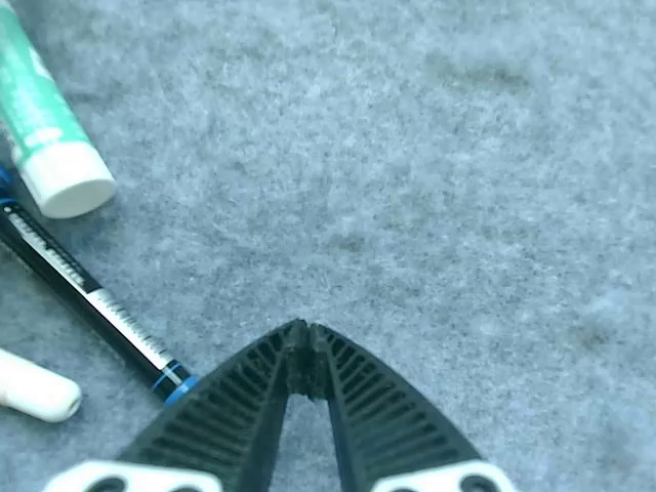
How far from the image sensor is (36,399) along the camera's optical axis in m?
0.118

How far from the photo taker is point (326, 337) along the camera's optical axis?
11.3 centimetres

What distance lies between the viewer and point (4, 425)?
4.93 inches

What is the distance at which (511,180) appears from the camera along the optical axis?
0.144m

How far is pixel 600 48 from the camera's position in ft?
0.503

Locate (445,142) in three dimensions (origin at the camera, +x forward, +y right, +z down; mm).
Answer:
(144, 33, -32)

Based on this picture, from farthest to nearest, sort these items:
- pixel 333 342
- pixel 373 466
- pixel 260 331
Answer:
pixel 260 331
pixel 333 342
pixel 373 466

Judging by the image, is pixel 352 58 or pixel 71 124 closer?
pixel 71 124

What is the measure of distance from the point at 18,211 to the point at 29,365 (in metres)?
0.042

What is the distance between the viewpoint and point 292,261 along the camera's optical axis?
5.35 inches

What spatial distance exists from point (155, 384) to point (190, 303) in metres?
0.023

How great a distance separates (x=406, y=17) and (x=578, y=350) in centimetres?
11.7

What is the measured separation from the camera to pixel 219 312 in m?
0.133

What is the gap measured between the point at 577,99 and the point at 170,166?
0.130 m

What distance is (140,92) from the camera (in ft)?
0.459

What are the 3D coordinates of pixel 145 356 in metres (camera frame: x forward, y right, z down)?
(0.123, -0.052, 0.029)

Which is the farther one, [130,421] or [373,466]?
[130,421]

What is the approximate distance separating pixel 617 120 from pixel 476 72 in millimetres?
48

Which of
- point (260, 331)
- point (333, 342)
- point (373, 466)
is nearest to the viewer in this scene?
point (373, 466)

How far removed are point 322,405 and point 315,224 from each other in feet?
0.171

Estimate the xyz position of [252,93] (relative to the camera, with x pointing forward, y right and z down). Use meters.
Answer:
(0.142, -0.027, -0.047)

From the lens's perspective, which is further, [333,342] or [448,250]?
[448,250]

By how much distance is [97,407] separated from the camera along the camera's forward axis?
5.02 inches
